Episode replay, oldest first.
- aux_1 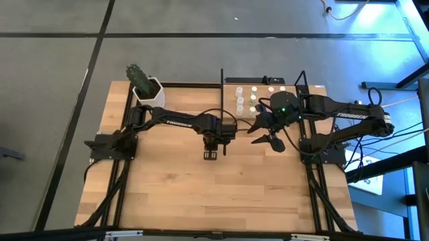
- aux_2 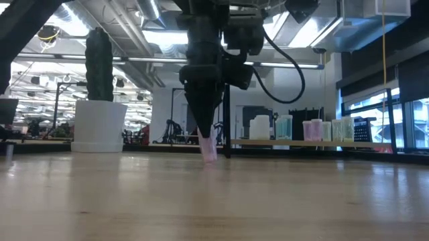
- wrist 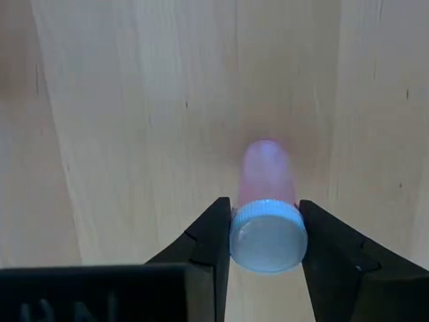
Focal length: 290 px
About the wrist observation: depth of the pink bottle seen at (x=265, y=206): 8.6 centimetres
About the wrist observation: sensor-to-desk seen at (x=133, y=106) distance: 14.7 centimetres
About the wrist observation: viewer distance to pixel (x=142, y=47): 13.8 centimetres
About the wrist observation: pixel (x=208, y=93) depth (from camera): 14.0 centimetres
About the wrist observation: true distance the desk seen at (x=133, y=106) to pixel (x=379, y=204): 13.6 centimetres
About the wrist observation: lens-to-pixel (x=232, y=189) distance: 15.2 centimetres
